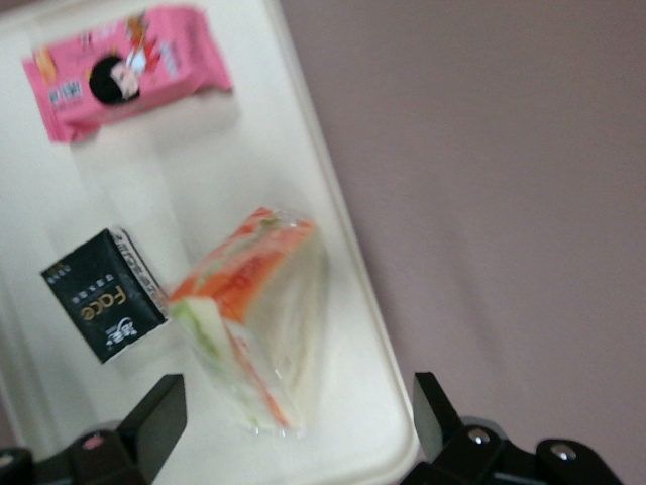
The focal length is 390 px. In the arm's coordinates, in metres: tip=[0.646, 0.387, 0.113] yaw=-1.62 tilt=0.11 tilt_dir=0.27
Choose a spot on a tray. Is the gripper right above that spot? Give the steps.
Tray: pixel (342, 303)
Where the gripper would land: (320, 315)
Error right in the picture ≈ 0.016 m
Error up in the picture ≈ 0.009 m
Picture right, in the arm's axes = (cos(yaw), sin(yaw)) = (cos(-1.62), sin(-1.62)) = (-0.049, -0.999)
Picture up, in the arm's axes = (-sin(yaw), cos(yaw)) = (0.999, -0.049)
Move = error right · picture right + error up · picture up = 0.016 · (-0.049, -0.999) + 0.009 · (0.999, -0.049) = (0.008, -0.016) m
Target = tip + move = (0.646, 0.387) + (0.008, -0.016) = (0.654, 0.371) m
Length of the move = √(0.008² + (-0.016)²) = 0.018 m
Lined up (within 0.02 m)? 0.018 < 0.02, so yes
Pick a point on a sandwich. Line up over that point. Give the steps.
Sandwich: pixel (258, 322)
Where the gripper would land: (320, 315)
Error right in the picture ≈ -0.024 m
Error up in the picture ≈ 0.015 m
Picture right, in the arm's axes = (cos(yaw), sin(yaw)) = (cos(-1.62), sin(-1.62)) = (-0.049, -0.999)
Picture up, in the arm's axes = (-sin(yaw), cos(yaw)) = (0.999, -0.049)
Move = error right · picture right + error up · picture up = -0.024 · (-0.049, -0.999) + 0.015 · (0.999, -0.049) = (0.016, 0.023) m
Target = tip + move = (0.646, 0.387) + (0.016, 0.023) = (0.662, 0.410) m
Length of the move = √(0.016² + 0.023²) = 0.028 m
Lined up before the move (within 0.02 m)? 0.028 ≥ 0.02, so no
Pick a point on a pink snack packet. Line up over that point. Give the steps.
Pink snack packet: pixel (126, 71)
Where the gripper would land: (320, 315)
Error right in the picture ≈ -0.113 m
Error up in the picture ≈ 0.159 m
Picture right, in the arm's axes = (cos(yaw), sin(yaw)) = (cos(-1.62), sin(-1.62)) = (-0.049, -0.999)
Picture up, in the arm's axes = (-sin(yaw), cos(yaw)) = (0.999, -0.049)
Move = error right · picture right + error up · picture up = -0.113 · (-0.049, -0.999) + 0.159 · (0.999, -0.049) = (0.164, 0.105) m
Target = tip + move = (0.646, 0.387) + (0.164, 0.105) = (0.810, 0.492) m
Length of the move = √(0.164² + 0.105²) = 0.195 m
Lined up before the move (within 0.02 m)? 0.195 ≥ 0.02, so no
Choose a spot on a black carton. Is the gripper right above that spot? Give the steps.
Black carton: pixel (101, 295)
Where the gripper would land: (320, 315)
Error right in the picture ≈ -0.138 m
Error up in the picture ≈ 0.020 m
Picture right, in the arm's axes = (cos(yaw), sin(yaw)) = (cos(-1.62), sin(-1.62)) = (-0.049, -0.999)
Picture up, in the arm's axes = (-sin(yaw), cos(yaw)) = (0.999, -0.049)
Move = error right · picture right + error up · picture up = -0.138 · (-0.049, -0.999) + 0.020 · (0.999, -0.049) = (0.027, 0.137) m
Target = tip + move = (0.646, 0.387) + (0.027, 0.137) = (0.673, 0.524) m
Length of the move = √(0.027² + 0.137²) = 0.140 m
Lined up (within 0.02 m)? 0.140 ≥ 0.02, so no
